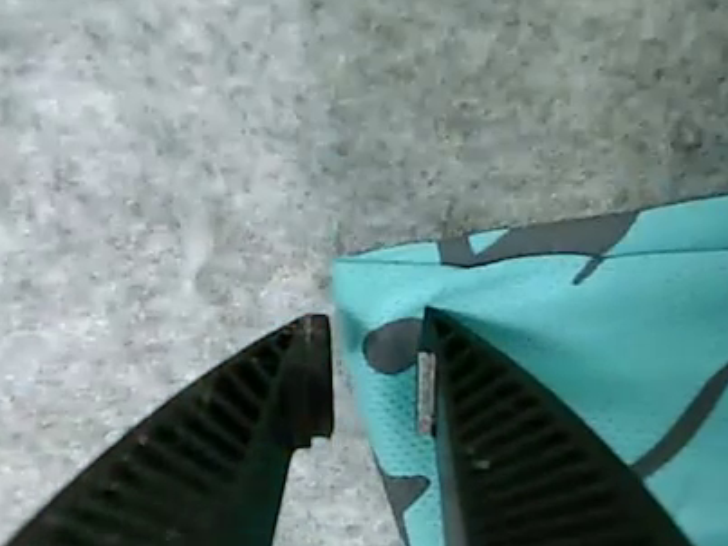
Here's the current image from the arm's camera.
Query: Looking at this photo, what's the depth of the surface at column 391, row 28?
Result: 4.4 in.
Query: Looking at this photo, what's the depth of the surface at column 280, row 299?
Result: 5.2 in.
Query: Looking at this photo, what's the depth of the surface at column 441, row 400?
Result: 4.3 in.
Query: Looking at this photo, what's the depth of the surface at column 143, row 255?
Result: 5.1 in.
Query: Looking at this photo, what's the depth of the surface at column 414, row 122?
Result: 4.7 in.
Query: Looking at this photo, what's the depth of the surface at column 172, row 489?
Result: 3.7 in.
